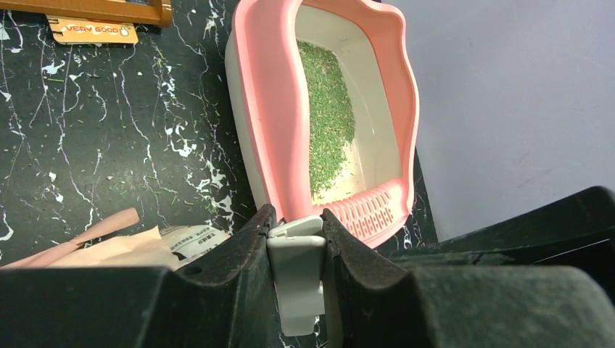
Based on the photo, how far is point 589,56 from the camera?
0.504 meters

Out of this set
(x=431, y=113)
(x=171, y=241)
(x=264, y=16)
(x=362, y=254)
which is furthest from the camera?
(x=431, y=113)

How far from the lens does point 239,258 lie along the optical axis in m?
0.085

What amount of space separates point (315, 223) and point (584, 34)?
0.644 metres

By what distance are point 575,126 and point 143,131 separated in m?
0.675

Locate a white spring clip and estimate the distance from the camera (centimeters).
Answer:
[297,272], 10.1 centimeters

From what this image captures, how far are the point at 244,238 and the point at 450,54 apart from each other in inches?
27.94

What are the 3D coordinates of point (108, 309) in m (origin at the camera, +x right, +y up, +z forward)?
(-0.019, -0.013, 0.030)

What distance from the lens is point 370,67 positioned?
1.759 ft

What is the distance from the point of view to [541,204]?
0.587 metres

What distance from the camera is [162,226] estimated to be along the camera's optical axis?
13.99 inches

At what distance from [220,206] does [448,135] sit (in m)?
0.535

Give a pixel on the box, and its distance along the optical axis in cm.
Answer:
(263, 109), 35.4 cm

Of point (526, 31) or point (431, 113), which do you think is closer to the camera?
point (526, 31)

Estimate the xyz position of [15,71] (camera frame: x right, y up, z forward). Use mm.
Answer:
(-273, 101, 295)

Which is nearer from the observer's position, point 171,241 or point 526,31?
point 171,241

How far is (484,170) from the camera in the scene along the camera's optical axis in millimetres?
651

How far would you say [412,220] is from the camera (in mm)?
668

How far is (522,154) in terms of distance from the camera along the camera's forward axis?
59.5 centimetres
